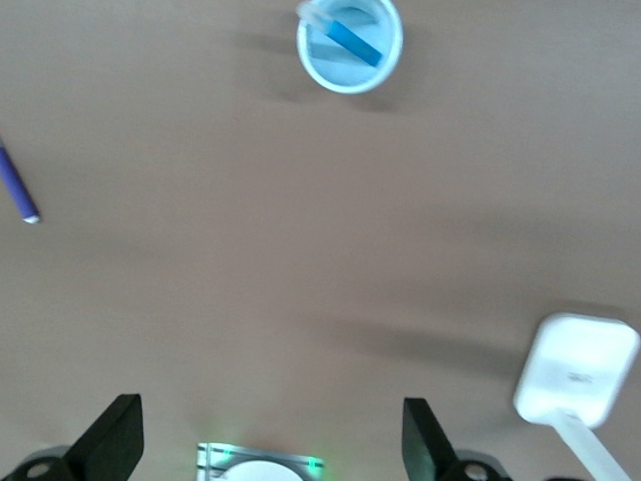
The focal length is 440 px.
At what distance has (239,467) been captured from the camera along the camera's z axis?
0.66 metres

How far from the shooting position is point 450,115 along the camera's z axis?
50.1cm

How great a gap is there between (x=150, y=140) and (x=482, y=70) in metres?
0.38

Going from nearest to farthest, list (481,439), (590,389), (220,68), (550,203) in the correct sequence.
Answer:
(220,68) → (550,203) → (590,389) → (481,439)

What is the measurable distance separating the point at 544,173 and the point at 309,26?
0.32 meters

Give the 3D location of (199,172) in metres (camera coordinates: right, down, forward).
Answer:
(-0.146, -0.082, 0.530)

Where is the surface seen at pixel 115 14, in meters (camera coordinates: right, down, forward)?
(-0.224, -0.247, 0.476)

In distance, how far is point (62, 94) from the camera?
1.654ft

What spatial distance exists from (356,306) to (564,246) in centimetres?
26.6

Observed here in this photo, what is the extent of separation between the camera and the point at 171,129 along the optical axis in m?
0.51

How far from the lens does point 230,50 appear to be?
1.591ft

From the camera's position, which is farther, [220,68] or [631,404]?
[631,404]

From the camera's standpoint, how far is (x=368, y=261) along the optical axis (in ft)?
1.84

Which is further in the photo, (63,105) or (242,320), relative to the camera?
(242,320)

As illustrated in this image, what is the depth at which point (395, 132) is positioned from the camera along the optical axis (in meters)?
0.51

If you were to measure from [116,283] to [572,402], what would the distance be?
0.63 metres

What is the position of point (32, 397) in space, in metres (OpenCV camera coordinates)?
(-0.437, 0.239, 0.648)

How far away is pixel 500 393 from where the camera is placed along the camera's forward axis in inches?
24.35

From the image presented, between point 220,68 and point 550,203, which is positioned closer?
point 220,68

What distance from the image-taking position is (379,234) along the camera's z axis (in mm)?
549

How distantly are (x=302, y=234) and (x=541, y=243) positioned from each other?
293 millimetres

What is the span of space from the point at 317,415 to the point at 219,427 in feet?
0.49

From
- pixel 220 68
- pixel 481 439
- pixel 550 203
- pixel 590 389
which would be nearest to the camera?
pixel 220 68
